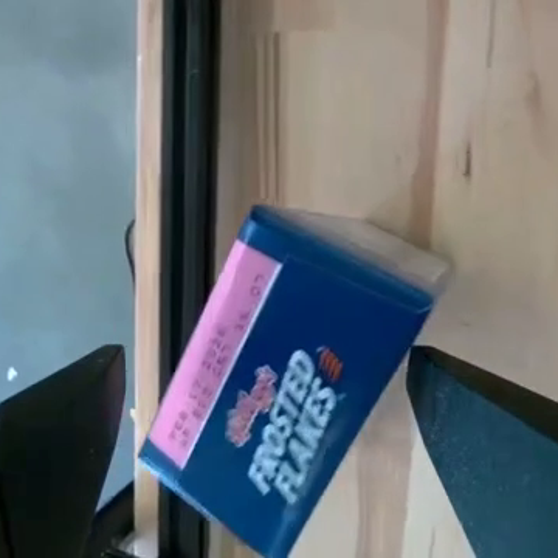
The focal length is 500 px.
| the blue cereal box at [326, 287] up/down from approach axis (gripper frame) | up by 2.0 centimeters |
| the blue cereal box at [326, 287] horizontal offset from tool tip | right by 1.0 centimeters |
